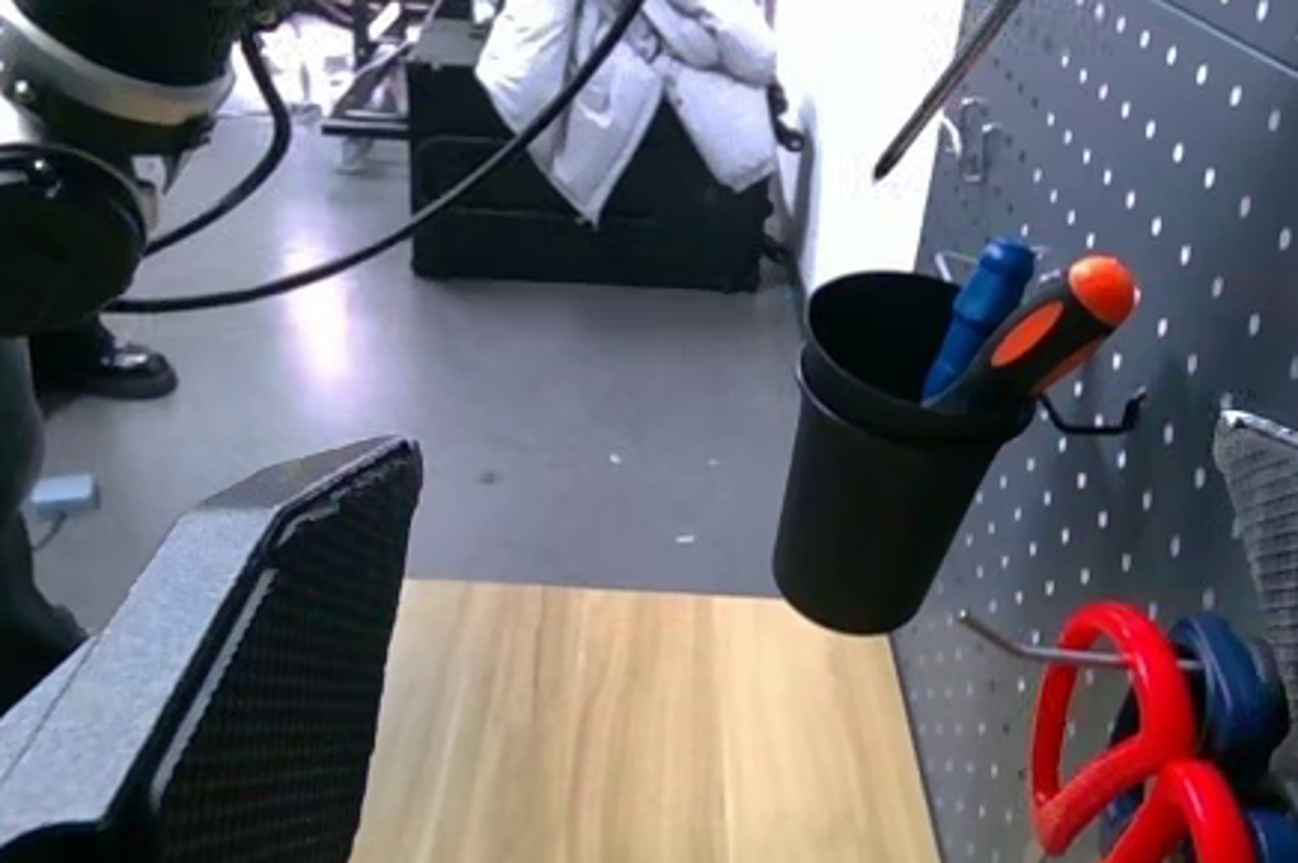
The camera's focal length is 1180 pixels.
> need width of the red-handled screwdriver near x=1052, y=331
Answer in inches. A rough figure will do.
1
